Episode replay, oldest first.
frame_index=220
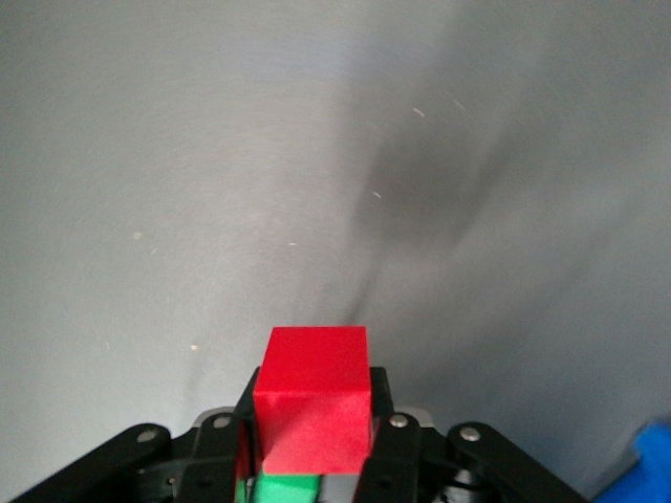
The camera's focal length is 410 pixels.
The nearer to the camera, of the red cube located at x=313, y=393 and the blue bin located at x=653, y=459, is the red cube.
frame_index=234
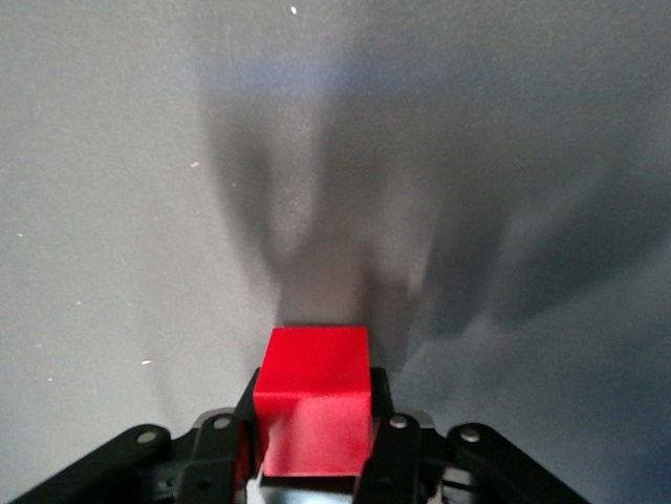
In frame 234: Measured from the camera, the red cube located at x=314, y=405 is 11.9 centimeters away.
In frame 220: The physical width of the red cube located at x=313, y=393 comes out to 3.5 centimeters.
